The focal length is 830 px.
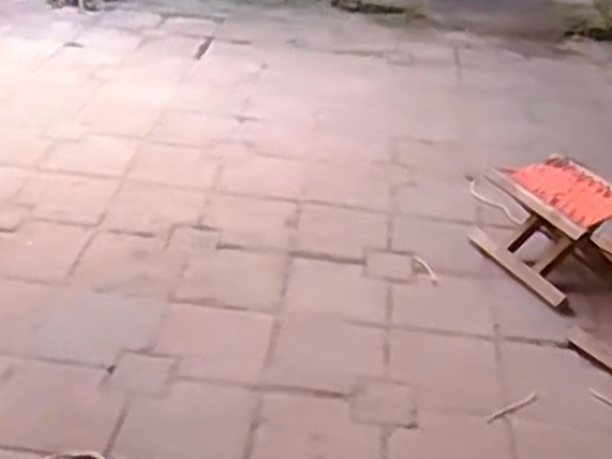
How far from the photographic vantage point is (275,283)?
165.5 cm

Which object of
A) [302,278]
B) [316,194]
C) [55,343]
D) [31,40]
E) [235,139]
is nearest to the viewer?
[55,343]

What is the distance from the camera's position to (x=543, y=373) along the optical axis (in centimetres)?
147.4

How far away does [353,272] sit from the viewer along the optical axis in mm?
1708

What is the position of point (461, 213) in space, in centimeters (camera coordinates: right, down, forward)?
(36.5, -3.6, 194.3)

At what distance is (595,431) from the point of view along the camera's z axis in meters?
1.362

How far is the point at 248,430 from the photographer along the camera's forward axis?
1291mm

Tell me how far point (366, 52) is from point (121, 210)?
1.356 meters

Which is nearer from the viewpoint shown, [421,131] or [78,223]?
[78,223]

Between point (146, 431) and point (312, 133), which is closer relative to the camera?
point (146, 431)

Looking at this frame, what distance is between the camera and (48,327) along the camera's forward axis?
4.766 ft

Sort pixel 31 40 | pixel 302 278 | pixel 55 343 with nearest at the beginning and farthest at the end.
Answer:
1. pixel 55 343
2. pixel 302 278
3. pixel 31 40

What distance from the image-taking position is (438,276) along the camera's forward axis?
1.712m

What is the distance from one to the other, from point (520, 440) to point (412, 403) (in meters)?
0.183

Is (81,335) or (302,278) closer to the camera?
(81,335)

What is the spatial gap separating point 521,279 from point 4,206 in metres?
1.108

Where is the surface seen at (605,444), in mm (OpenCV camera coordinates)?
(492, 353, 1339)

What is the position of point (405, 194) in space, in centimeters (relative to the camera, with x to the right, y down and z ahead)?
(24.2, -8.4, 201.4)

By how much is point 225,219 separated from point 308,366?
518 millimetres

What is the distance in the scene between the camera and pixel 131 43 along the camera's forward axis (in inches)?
109.67

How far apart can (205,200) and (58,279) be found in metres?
0.418

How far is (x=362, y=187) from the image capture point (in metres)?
2.018

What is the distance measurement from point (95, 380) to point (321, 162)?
0.952 metres
